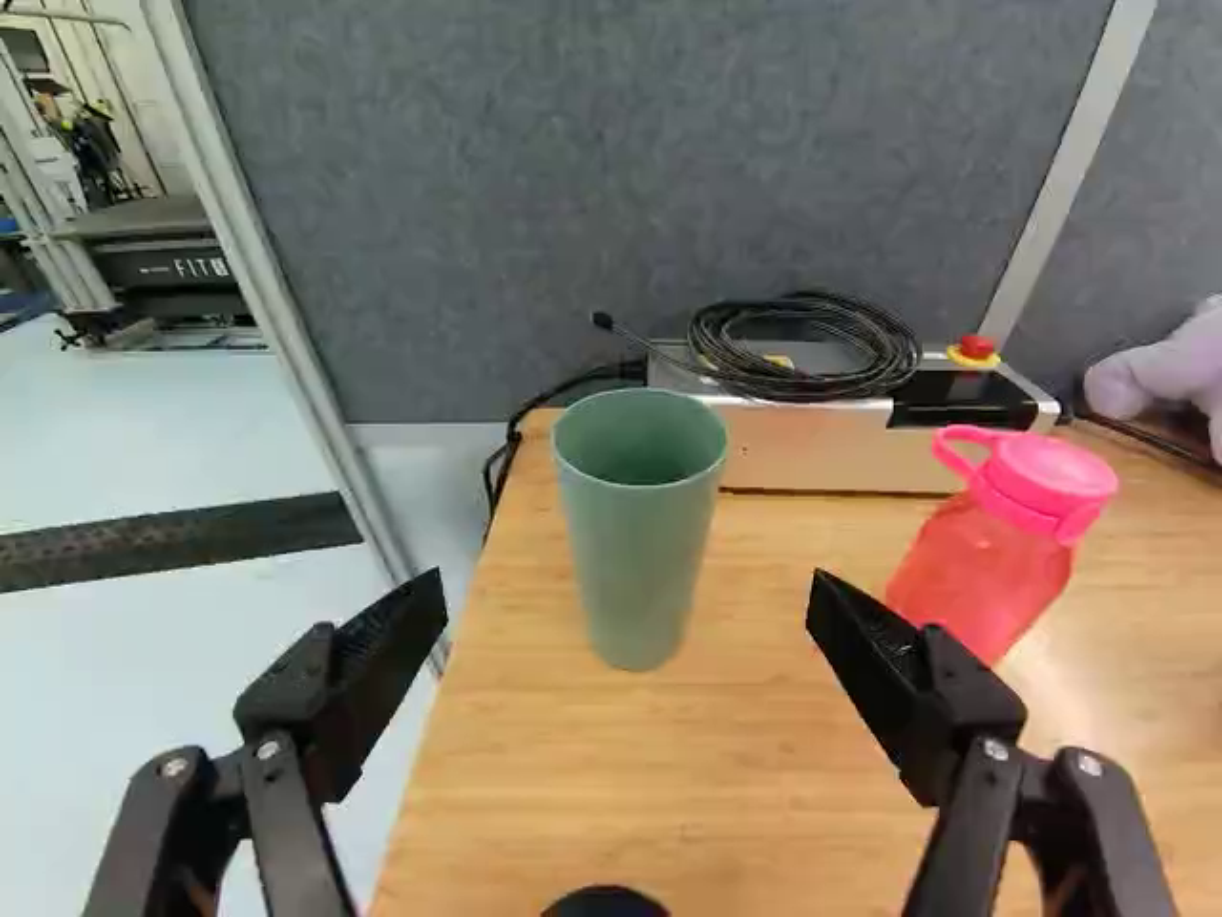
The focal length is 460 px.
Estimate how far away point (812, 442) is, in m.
0.395
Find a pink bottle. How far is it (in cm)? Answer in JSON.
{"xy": [986, 564], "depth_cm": 21.4}
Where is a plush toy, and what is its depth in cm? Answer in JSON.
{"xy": [1142, 373], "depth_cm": 51.8}
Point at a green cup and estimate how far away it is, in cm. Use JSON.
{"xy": [638, 453], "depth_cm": 28.2}
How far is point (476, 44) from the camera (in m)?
0.386
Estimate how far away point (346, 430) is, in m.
0.617
